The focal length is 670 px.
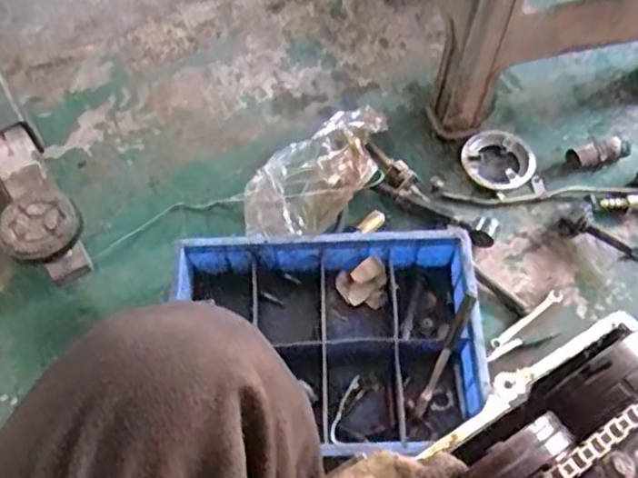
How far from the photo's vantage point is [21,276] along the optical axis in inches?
43.35

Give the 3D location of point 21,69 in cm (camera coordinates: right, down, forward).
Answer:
(-56.7, -32.3, 127.3)

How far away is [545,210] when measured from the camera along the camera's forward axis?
3.699ft

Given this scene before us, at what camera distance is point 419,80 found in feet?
4.231

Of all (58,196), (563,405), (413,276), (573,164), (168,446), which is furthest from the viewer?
(573,164)

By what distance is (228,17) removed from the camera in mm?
1395

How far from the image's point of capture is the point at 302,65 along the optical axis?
1.296 meters

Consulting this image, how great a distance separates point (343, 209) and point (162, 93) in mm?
472

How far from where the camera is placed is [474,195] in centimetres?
113.9

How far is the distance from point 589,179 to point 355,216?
40.8 cm

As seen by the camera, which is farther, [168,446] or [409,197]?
[409,197]

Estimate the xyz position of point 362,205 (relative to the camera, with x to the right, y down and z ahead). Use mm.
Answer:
(71, -55, 1107)

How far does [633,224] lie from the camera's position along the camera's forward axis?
1.113 metres

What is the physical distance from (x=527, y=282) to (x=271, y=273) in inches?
16.07

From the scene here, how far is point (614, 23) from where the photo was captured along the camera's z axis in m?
1.087

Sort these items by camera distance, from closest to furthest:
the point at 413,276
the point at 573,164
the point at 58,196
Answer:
the point at 58,196, the point at 413,276, the point at 573,164

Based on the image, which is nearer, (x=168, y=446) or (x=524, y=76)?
(x=168, y=446)

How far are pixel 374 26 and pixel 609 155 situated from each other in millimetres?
525

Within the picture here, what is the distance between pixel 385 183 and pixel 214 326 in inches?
32.19

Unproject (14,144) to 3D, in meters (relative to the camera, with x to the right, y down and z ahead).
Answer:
(-0.498, -0.155, 1.091)

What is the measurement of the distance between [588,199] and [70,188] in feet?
2.950

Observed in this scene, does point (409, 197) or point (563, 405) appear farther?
point (409, 197)

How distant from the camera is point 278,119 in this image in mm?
1242
